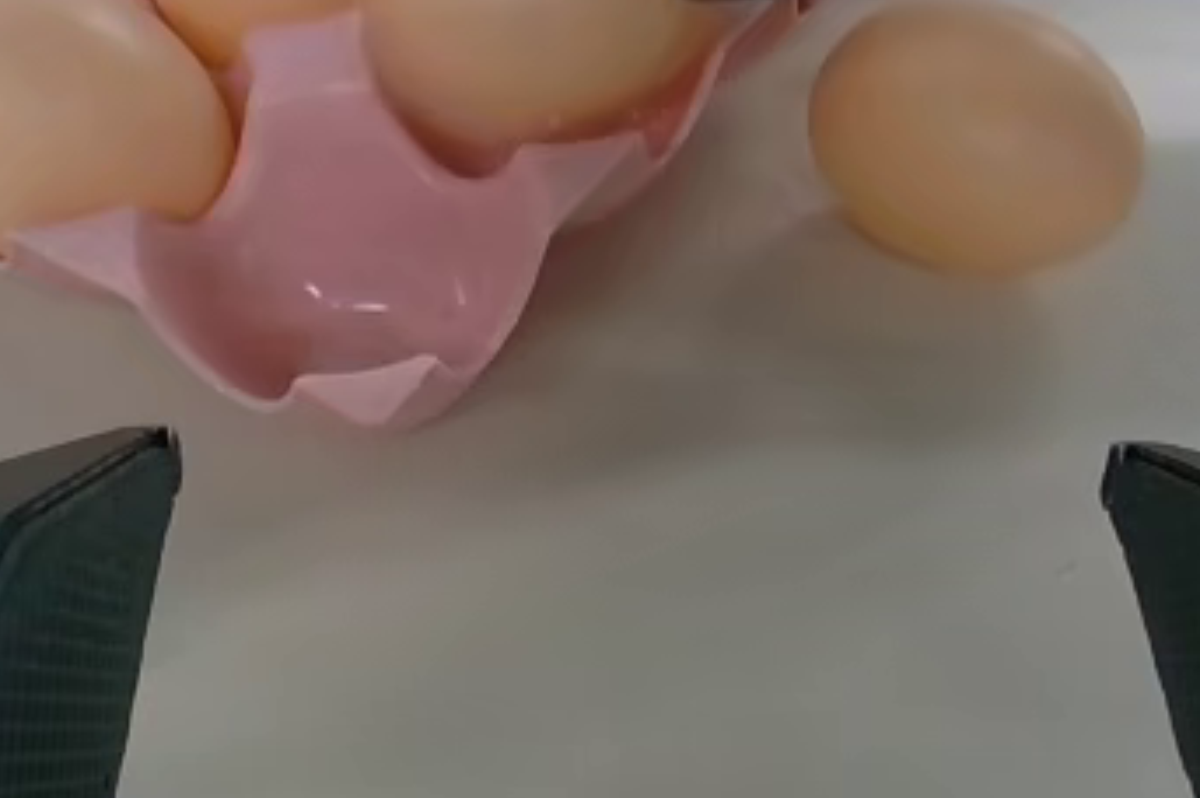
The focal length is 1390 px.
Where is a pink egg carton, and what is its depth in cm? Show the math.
Position in the image: (351, 281)
Edge pixels: (273, 28), (286, 406)
Span in the image = √((286 − 273)² + (406 − 28)²) = 378 px
Physical span ≈ 4.9 cm
Distance = focal length × physical span / span in the image = 1390 × 4.9 / 378 = 18.0 cm
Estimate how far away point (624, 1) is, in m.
0.172
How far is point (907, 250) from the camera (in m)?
0.196
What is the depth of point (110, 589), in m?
0.088
